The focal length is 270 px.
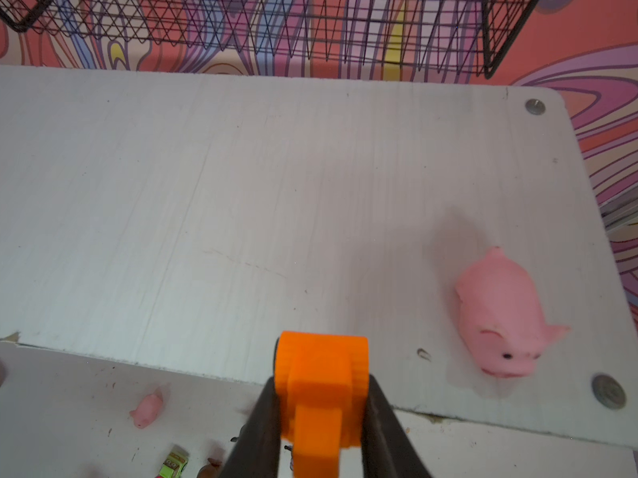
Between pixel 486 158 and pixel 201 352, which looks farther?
pixel 486 158

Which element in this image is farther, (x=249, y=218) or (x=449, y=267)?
(x=249, y=218)

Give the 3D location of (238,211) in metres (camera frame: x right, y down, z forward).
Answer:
(-0.051, -0.016, 0.168)

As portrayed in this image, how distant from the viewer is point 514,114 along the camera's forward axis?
0.606ft

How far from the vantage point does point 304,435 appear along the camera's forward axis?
0.073m

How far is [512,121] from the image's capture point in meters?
0.182

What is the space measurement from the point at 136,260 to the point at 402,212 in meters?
0.159

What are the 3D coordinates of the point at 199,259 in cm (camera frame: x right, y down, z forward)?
(-6.9, 1.1, 15.5)

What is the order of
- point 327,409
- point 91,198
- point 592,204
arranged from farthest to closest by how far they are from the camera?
point 91,198 > point 592,204 > point 327,409

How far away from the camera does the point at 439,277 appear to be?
0.141m

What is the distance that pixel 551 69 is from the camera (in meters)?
0.342

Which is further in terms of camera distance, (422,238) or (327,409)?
(422,238)

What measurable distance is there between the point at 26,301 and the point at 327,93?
0.741 ft

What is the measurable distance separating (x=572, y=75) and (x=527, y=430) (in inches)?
16.87

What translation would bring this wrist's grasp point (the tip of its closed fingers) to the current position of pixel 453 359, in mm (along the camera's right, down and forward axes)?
(62, 2, 29)

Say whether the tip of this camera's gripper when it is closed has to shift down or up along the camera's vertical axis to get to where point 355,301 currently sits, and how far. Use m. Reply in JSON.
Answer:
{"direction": "up", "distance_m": 0.020}

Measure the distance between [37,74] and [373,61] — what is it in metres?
0.374

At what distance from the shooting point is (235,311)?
0.142 metres

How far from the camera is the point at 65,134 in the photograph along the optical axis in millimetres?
203

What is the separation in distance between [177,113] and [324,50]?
0.271 metres

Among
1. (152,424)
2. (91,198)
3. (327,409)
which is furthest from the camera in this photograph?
(152,424)

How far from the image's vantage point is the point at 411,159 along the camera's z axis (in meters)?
0.175

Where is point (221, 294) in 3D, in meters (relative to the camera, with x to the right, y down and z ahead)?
(-0.053, 0.028, 0.146)

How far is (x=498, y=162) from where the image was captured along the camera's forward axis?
0.170 m

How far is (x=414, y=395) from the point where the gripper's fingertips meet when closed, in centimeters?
5.1

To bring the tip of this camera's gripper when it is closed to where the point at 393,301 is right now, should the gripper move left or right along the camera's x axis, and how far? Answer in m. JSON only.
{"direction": "right", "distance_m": 0.037}

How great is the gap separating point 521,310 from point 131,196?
0.731 ft
